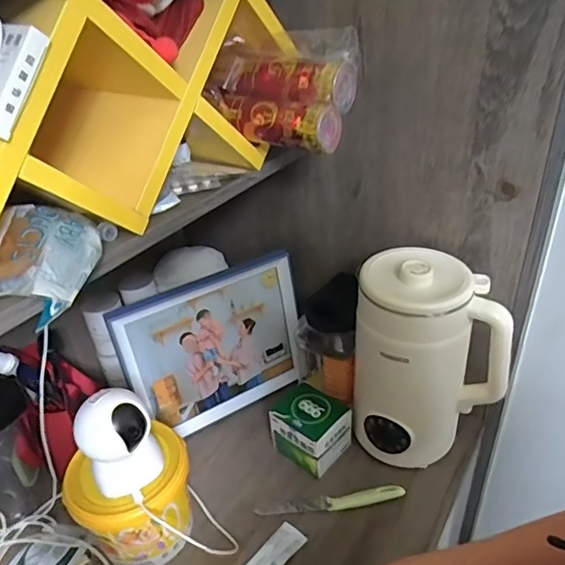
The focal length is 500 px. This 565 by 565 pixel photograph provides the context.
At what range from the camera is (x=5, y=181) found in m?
0.355

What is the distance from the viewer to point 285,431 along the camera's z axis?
66.7 cm

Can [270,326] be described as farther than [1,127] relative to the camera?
Yes

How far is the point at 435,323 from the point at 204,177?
306 mm

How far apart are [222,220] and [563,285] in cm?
51.6

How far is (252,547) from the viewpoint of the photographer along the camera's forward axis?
0.599m

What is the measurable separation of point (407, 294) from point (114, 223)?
0.315 metres

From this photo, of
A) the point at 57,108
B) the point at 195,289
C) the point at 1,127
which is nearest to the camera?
the point at 1,127

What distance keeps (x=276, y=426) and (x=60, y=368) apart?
11.81 inches

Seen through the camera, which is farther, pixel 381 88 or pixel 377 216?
pixel 377 216

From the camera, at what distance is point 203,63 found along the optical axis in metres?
0.481

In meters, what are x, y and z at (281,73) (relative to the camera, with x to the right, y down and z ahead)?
(-0.001, -0.222, 0.529)

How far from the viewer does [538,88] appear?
1.570 ft

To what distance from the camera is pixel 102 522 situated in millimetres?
521

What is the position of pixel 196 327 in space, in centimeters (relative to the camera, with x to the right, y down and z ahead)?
(-12.3, 6.4, 71.6)

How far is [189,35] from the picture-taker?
0.483m

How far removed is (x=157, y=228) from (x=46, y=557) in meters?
0.429

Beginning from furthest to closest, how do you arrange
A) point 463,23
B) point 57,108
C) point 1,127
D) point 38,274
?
point 57,108 → point 463,23 → point 38,274 → point 1,127

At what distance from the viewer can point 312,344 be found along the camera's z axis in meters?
0.707

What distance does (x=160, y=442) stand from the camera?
0.587m

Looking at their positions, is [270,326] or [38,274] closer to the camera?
[38,274]

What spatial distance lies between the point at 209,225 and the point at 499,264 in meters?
0.462

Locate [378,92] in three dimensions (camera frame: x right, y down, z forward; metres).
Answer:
(0.107, -0.211, 0.552)
